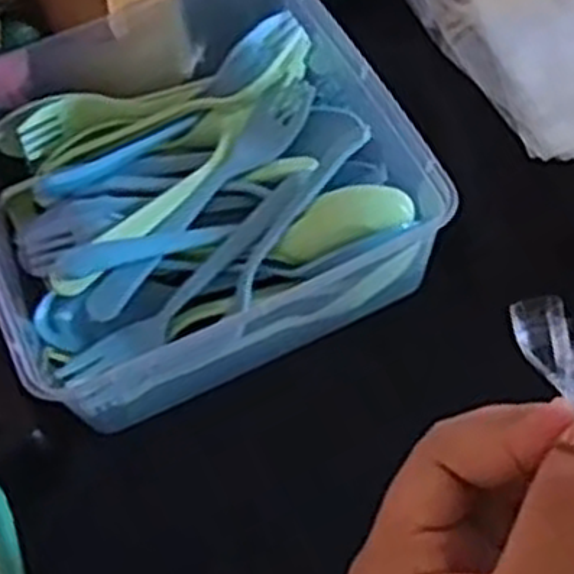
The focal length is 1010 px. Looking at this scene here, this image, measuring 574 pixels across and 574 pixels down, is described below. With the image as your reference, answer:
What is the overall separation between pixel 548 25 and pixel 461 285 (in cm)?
17.0

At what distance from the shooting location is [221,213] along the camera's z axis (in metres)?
0.481

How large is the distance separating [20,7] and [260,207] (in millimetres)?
173

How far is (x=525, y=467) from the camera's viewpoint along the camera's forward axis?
11.70 inches

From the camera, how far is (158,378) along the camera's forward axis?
45.2cm

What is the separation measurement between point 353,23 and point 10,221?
8.42 inches

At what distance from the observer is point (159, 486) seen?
484 mm

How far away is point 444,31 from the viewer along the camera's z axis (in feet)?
1.875

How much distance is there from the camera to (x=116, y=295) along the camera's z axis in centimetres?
46.4

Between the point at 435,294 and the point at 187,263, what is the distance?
0.450ft

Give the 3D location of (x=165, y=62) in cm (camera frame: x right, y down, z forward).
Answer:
(-6.9, -12.8, 56.8)

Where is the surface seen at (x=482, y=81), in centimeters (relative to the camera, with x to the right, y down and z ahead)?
(10.9, -11.5, 55.4)

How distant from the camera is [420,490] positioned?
0.988ft

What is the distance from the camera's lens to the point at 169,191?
483mm

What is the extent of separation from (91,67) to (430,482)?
340 millimetres

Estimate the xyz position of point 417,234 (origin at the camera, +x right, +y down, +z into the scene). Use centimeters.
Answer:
(6.1, -2.4, 46.6)

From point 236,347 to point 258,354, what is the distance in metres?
0.014

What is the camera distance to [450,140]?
0.527m
